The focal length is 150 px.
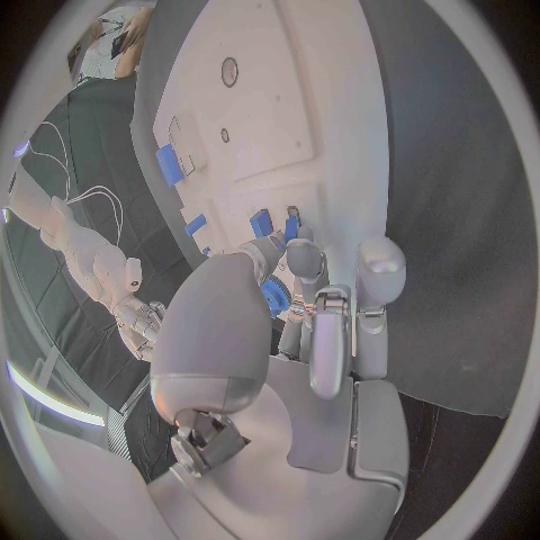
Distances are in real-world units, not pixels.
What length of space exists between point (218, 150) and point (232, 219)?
0.084 meters

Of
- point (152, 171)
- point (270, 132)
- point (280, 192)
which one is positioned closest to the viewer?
point (270, 132)

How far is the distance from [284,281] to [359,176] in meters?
0.153

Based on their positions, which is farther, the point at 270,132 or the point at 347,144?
the point at 270,132

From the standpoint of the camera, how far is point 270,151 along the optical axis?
110 mm

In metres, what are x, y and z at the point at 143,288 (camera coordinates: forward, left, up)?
(0.882, 0.945, -0.092)

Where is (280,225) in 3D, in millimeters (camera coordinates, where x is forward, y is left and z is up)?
(150, -8, 38)

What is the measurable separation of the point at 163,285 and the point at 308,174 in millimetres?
1301

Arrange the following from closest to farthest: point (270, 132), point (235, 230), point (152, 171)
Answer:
point (270, 132), point (235, 230), point (152, 171)

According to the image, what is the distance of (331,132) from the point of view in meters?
0.081

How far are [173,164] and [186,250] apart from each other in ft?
1.339

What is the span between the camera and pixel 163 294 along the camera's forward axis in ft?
3.452

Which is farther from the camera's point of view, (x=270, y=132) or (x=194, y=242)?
(x=194, y=242)

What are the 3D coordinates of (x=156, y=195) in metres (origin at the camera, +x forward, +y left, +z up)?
(0.459, 0.443, 0.239)

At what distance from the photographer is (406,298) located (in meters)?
0.111

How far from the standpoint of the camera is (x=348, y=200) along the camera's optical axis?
10.2 cm

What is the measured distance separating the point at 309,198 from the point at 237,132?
0.084 m

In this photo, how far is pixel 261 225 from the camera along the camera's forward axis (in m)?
0.148

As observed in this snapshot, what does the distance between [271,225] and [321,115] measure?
95 millimetres

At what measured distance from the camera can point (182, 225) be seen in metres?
0.420

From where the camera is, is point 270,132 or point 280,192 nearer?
point 270,132

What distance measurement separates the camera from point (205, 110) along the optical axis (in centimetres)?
12.7

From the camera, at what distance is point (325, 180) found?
4.09 inches
